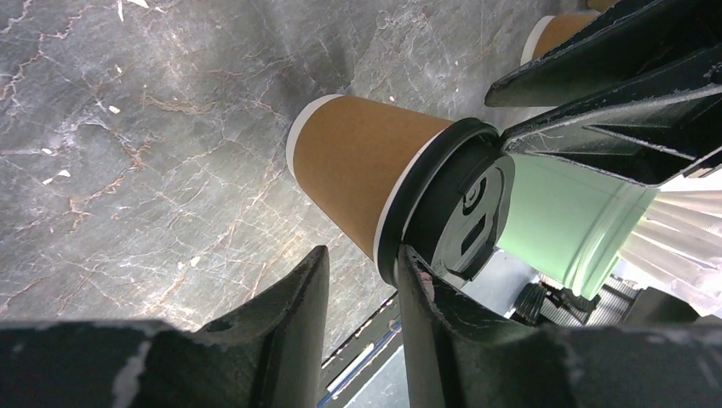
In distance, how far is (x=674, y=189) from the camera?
10.21 inches

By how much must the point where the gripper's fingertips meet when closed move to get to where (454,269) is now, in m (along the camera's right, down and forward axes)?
(0.043, 0.012, 0.022)

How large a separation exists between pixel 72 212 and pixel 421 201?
143 mm

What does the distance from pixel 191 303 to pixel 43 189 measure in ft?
0.331

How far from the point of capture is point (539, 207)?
29.2cm

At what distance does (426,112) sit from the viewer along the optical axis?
11.43 inches

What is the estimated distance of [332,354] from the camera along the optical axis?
37.1 cm

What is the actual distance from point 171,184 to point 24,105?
0.060 meters

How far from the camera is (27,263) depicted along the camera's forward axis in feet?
0.487

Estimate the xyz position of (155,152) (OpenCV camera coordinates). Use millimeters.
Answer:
(-94, -23, 163)

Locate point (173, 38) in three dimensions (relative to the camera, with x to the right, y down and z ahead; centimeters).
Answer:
(-7.8, -6.7, 14.7)

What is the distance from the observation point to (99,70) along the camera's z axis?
13.5 centimetres

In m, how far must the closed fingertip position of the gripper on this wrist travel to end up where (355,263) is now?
0.175

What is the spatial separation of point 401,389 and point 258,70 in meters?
0.547

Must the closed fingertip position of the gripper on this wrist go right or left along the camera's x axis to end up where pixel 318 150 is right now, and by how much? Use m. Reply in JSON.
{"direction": "left", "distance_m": 0.022}

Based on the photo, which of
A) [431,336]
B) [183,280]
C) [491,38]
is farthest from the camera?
[491,38]

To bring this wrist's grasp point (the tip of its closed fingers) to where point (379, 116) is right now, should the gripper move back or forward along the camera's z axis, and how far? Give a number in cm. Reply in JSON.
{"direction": "forward", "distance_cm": 2.4}

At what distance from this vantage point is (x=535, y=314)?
0.881 metres

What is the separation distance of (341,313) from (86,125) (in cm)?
25.6

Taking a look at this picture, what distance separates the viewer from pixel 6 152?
5.04 inches

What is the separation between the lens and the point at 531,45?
346 millimetres

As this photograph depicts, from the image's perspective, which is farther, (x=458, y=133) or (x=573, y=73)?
(x=573, y=73)

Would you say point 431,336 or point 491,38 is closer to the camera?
point 431,336

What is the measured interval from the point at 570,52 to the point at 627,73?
37 mm

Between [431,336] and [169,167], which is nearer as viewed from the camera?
[431,336]

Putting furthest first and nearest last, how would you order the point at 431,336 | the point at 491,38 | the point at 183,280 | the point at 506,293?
the point at 506,293 → the point at 491,38 → the point at 183,280 → the point at 431,336

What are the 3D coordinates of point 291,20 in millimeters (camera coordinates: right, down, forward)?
(-37, -90, 178)
